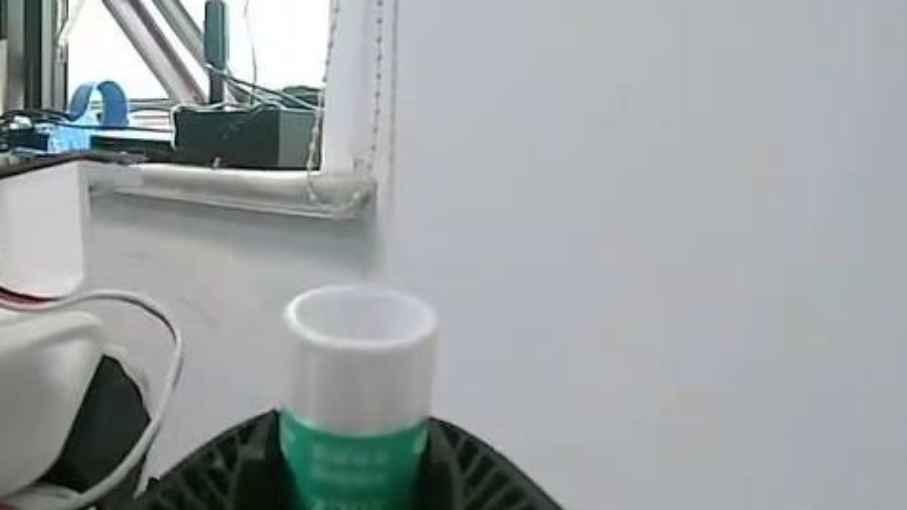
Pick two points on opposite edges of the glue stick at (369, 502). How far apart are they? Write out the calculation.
True size ~ 1.7 cm
Opposite edges: (291, 499), (414, 504)
Size in the image = sqrt((414 - 291)**2 + (504 - 499)**2) = 123 px
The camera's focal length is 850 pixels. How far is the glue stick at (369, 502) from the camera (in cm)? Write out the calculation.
Depth = focal length * true size / size in the image = 850 * 1.7 / 123 = 11.7 cm
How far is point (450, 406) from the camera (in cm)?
54.1
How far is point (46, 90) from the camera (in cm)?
129.0
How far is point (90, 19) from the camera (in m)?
1.28
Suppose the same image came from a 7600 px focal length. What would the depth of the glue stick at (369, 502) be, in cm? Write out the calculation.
Depth = focal length * true size / size in the image = 7600 * 1.7 / 123 = 105.0 cm
